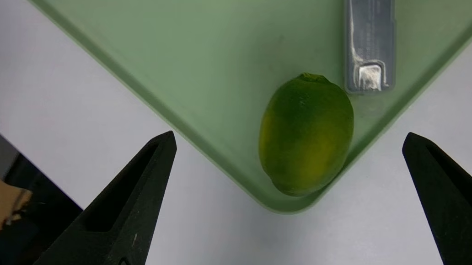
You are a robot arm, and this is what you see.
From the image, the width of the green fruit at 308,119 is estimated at 6 centimetres.
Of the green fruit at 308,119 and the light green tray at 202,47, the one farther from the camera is the light green tray.
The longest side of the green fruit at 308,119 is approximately 8 centimetres.
